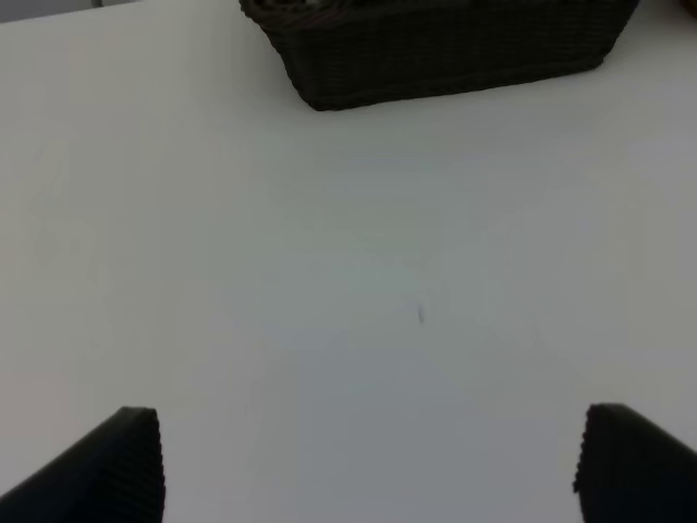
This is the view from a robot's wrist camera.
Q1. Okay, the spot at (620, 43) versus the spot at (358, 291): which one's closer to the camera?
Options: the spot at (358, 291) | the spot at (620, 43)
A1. the spot at (358, 291)

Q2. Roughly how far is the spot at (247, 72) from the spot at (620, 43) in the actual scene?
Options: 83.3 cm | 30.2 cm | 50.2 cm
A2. 30.2 cm

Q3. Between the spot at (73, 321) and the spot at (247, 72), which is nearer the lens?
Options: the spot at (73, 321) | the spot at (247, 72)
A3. the spot at (73, 321)

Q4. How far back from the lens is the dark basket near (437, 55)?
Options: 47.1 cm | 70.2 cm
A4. 47.1 cm

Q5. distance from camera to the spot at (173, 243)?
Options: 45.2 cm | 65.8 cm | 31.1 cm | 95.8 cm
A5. 45.2 cm

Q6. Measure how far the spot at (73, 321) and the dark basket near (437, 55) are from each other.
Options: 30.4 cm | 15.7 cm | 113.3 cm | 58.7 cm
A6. 30.4 cm

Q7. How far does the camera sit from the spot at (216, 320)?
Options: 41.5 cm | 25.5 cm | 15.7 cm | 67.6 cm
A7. 41.5 cm

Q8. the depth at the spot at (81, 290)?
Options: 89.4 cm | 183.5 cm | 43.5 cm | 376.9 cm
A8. 43.5 cm

